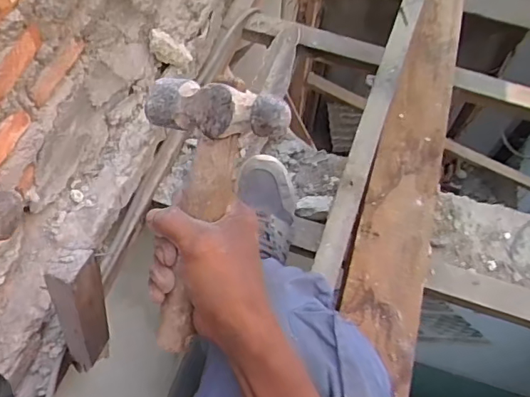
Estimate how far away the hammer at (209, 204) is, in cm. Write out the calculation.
Edges: (277, 96), (162, 348)
Physical size parallel to the image plane ≈ 21.6 cm
Size in the image = √((277 - 162)² + (348 - 96)²) = 277 px
Focal length ≈ 500 px
Distance from the camera = focal length · physical size / size in the image = 500 · 21.6 / 277 = 39.0 cm
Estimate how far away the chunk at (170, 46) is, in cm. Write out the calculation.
Edges: (149, 31), (192, 60)
Physical size parallel to the image plane ≈ 9.7 cm
Size in the image = √((192 - 149)² + (60 - 31)²) = 52 px
Distance from the camera = focal length · physical size / size in the image = 500 · 9.7 / 52 = 93.3 cm
